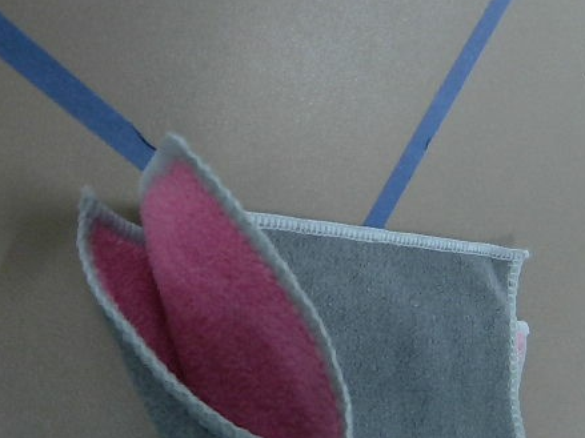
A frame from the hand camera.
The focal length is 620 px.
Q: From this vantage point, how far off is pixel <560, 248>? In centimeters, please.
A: 32.5 centimeters, roughly.
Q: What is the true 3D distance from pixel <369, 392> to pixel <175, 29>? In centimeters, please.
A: ~16.0 centimeters
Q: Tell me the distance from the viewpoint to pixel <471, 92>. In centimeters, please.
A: Maybe 28.3 centimeters.
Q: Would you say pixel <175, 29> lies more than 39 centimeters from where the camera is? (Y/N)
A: N
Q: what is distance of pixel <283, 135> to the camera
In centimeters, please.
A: The camera is 23.1 centimeters from pixel <283, 135>.
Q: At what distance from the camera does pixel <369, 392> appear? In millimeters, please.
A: It's roughly 256 millimeters from the lens.
